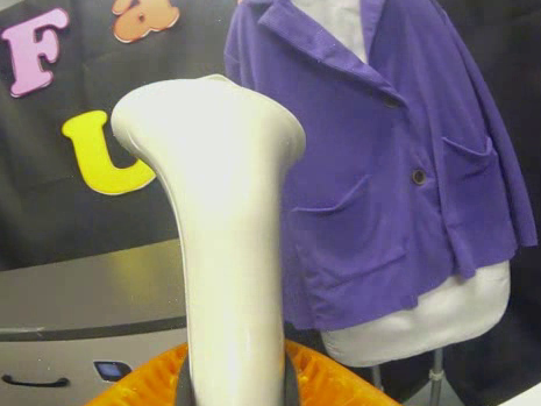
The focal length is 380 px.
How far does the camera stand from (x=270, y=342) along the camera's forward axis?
11.6 centimetres

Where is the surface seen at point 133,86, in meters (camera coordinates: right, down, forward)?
(-0.407, -0.397, 1.037)

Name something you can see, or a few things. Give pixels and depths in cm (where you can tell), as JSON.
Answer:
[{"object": "cream garment steamer", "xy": [223, 258], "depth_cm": 12.4}, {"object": "grey cabinet", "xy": [61, 329]}, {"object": "purple jacket", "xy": [398, 155], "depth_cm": 50.3}]

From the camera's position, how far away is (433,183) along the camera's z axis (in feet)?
1.631

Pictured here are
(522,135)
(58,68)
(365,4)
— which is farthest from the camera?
(58,68)

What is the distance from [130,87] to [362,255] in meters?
0.892

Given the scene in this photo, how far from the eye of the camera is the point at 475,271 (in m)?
0.478

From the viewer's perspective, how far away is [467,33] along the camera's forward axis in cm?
97.5

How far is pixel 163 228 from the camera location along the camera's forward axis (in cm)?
106.0

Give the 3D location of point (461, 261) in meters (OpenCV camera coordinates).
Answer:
(0.267, 0.096, 0.481)

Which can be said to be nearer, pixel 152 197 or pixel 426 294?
pixel 426 294

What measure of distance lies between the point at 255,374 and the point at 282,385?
0.011 metres

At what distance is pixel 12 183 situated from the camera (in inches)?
39.31

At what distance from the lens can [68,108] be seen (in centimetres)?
101.8

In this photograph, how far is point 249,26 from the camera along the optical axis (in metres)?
0.504

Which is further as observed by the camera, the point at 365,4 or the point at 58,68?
the point at 58,68

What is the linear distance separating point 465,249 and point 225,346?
1.544ft

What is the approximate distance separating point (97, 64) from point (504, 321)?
5.157 feet
